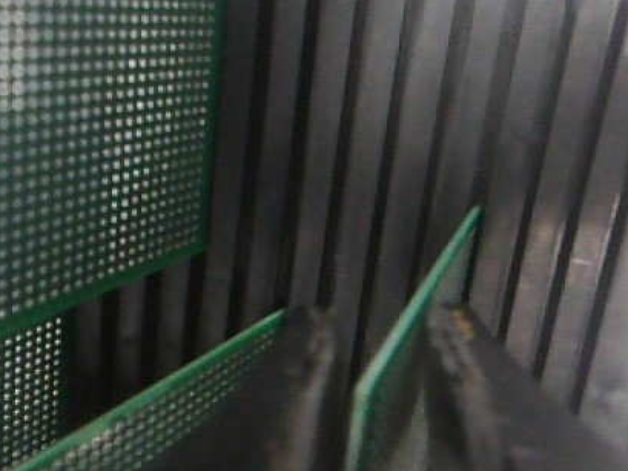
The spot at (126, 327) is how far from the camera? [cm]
Roughly 17.2 cm from the viewpoint.
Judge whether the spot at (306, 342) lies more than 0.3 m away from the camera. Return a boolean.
False
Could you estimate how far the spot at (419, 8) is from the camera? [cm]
It's roughly 14.2 cm from the lens.
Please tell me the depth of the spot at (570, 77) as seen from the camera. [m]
0.138 m or so.
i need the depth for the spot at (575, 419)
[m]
0.085 m from the camera.
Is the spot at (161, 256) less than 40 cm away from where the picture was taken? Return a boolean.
True
